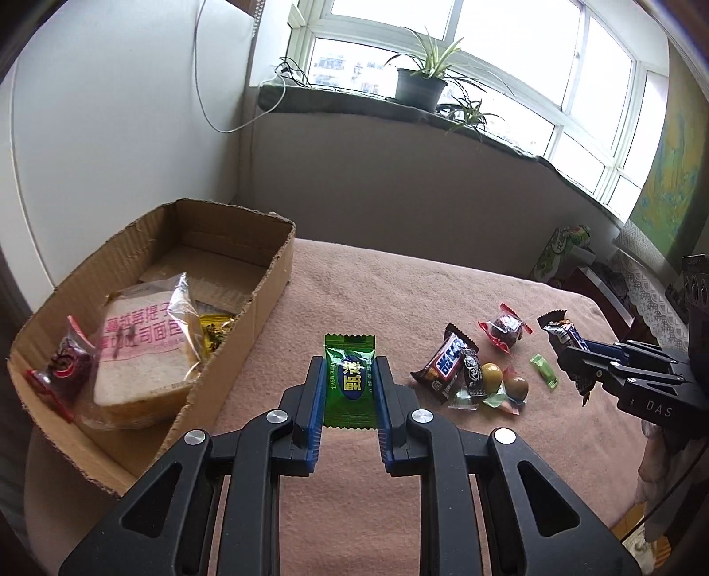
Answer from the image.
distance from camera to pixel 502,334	254 millimeters.
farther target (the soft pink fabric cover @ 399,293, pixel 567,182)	Pixel 567,182.
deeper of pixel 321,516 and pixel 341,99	Pixel 341,99.
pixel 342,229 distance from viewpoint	795 millimeters.
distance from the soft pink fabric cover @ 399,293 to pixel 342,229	533 millimeters.
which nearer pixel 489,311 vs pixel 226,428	Pixel 226,428.
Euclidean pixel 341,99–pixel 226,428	699 millimeters.
